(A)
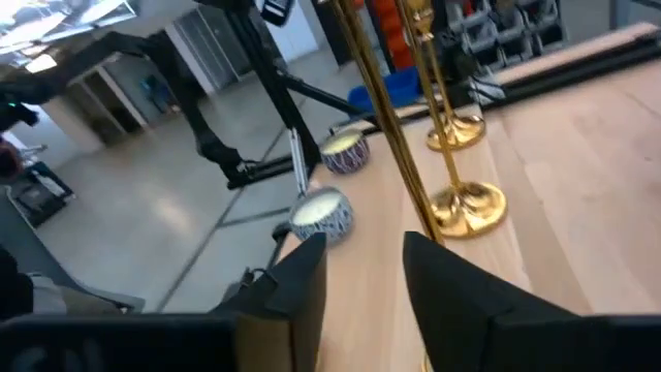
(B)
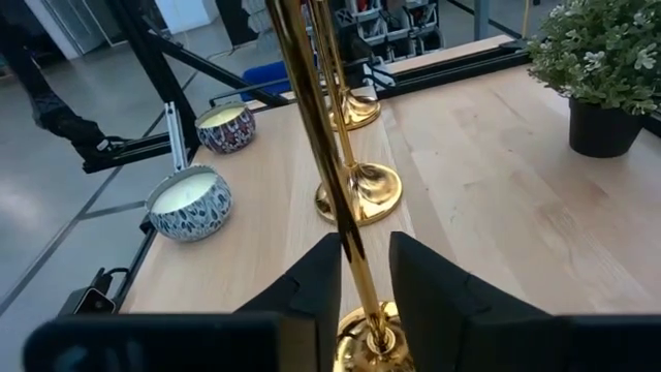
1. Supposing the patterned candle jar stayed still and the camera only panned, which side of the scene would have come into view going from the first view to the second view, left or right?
Right
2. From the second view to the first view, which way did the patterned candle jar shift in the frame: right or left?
Right
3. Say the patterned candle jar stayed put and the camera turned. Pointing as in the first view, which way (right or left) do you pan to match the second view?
Right
